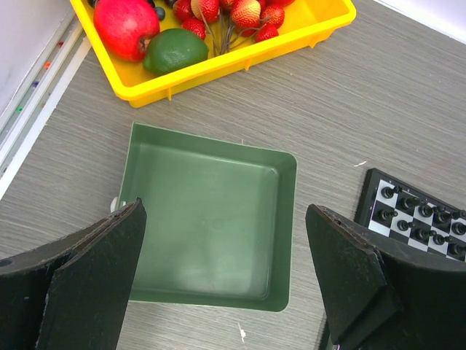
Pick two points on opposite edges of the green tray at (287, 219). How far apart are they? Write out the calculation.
Real span ≈ 18.6 cm
Opposite edges: (198, 304), (211, 139)
Apparent span = √((211 - 198)² + (304 - 139)²) = 166 px
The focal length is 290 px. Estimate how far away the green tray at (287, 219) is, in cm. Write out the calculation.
Depth = focal length · real span / apparent span = 290 · 18.6 / 166 = 32.5 cm
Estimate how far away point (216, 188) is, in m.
0.38
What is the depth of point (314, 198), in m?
0.40
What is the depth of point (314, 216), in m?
0.14
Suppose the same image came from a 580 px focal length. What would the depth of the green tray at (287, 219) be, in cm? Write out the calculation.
Depth = focal length · real span / apparent span = 580 · 18.6 / 166 = 65.0 cm
